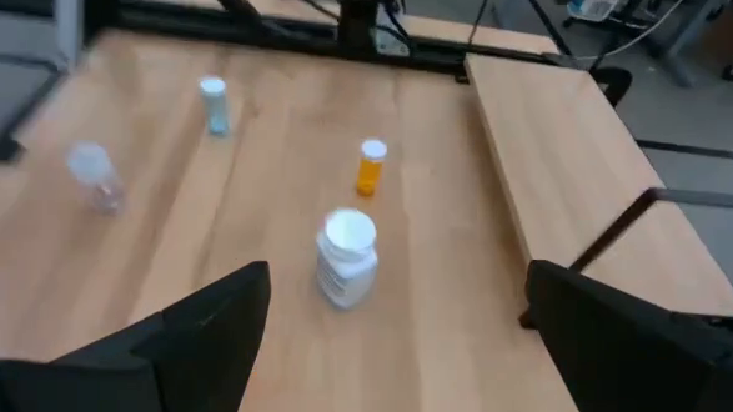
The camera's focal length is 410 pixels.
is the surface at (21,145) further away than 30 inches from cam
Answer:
No
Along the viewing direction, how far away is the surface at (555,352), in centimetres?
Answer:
9.5 centimetres
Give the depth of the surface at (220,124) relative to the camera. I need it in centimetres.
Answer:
45.9 centimetres
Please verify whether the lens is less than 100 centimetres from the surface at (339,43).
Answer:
Yes
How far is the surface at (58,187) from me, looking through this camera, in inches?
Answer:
15.1 inches
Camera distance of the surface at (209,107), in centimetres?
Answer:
43.8 centimetres
